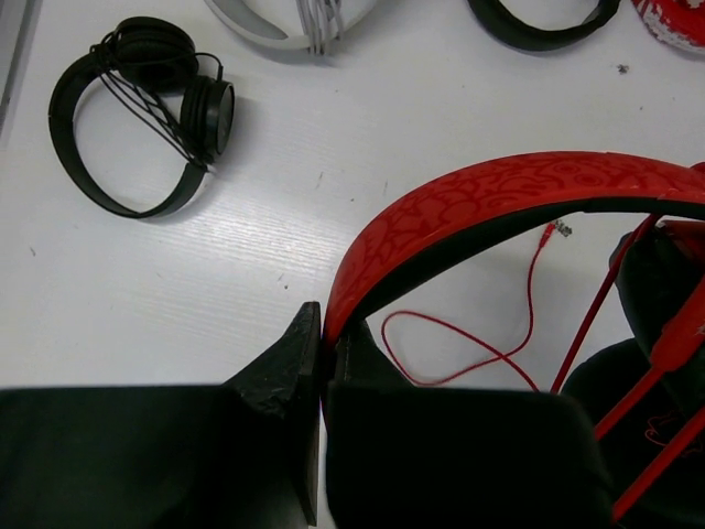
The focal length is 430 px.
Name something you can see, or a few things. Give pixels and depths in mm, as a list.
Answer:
- headband (497, 204): 93 mm

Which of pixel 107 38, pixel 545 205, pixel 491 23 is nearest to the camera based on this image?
pixel 545 205

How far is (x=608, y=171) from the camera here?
3.69 inches

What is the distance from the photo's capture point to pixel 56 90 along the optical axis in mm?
385

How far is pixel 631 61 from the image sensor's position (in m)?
0.42

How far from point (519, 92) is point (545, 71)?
3.4cm

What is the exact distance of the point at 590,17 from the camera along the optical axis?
406 millimetres

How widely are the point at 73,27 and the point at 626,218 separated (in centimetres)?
57.5

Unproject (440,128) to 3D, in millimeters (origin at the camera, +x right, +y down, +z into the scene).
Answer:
(86, -137, 423)

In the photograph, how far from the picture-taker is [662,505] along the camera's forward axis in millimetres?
148

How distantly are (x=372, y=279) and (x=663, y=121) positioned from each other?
467 mm

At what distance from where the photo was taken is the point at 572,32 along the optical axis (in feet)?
1.30

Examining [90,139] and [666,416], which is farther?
[90,139]

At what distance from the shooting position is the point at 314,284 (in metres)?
0.42

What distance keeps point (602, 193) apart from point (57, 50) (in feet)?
1.68

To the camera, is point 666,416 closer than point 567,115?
Yes

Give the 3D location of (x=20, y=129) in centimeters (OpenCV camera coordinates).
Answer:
(-32.5, -13.6, 41.8)

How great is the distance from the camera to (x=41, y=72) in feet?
1.37
